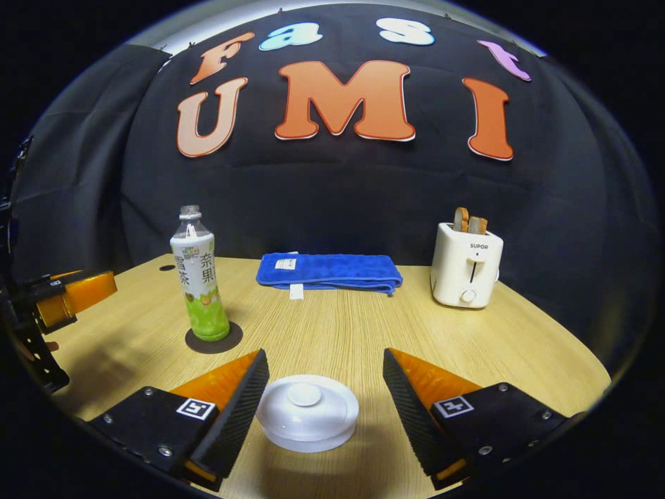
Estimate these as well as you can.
[request] In this picture, how far from the camera is the folded blue towel near 328,270 (cm)?
[reply] 55.6 cm.
[request] How far are the surface at 490,248 and the white toaster near 467,267 from each other (cm)?
[reply] 6.3 cm.
[request] I'd like to know which is nearer the camera: the wooden table near 433,348 or the surface at 410,328.
[reply] The wooden table near 433,348.
